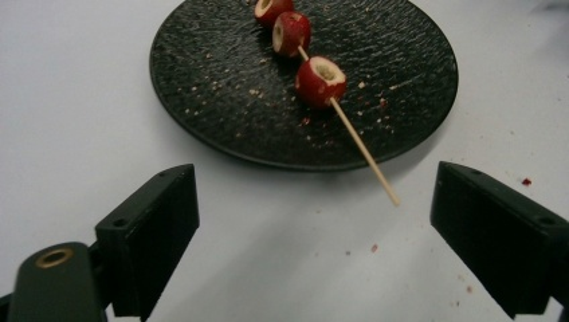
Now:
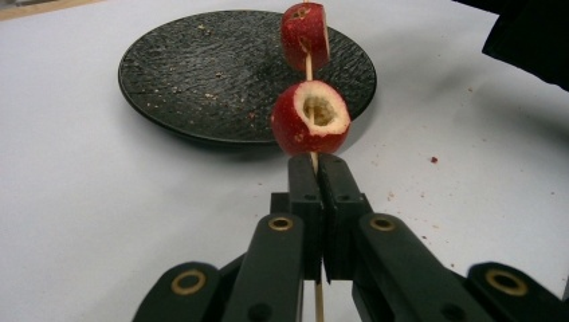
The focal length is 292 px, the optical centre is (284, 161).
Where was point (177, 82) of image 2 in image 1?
[216, 74]
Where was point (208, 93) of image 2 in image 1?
[253, 88]
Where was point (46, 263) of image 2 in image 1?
hidden
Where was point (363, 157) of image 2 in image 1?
hidden
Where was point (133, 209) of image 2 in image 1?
hidden
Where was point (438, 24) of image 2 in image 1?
out of view
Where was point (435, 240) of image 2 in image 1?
hidden
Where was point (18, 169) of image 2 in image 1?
[51, 186]
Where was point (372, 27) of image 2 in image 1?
out of view
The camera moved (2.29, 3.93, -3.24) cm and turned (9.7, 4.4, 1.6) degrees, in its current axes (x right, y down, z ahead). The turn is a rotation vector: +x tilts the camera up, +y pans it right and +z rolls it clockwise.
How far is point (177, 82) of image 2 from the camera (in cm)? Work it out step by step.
In image 1: (216, 74)
Lens distortion: small
Corrected for the turn = (216, 74) rotated by (-9.7, -4.4, -1.6) degrees = (193, 127)
Shift in y = 127 − 82 = 45 px
Pixels from centre = 127 − 161 = -34 px
Depth = (focal length × move down − pixels from centre × move ahead) / shift = (292 × 3.93 − (-34) × (-3.24)) / 45 = (1147.56 − 110.16) / 45 = 1037.4 / 45 = 23.1 cm
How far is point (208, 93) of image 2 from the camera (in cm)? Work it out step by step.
In image 1: (253, 88)
Lens distortion: small
Corrected for the turn = (253, 88) rotated by (-9.7, -4.4, -1.6) degrees = (230, 140)
Shift in y = 140 − 93 = 47 px
Pixels from centre = 140 − 161 = -21 px
Depth = (focal length × move down − pixels from centre × move ahead) / shift = (292 × 3.93 − (-21) × (-3.24)) / 47 = (1147.56 − 68.04) / 47 = 1079.52 / 47 = 23.0 cm
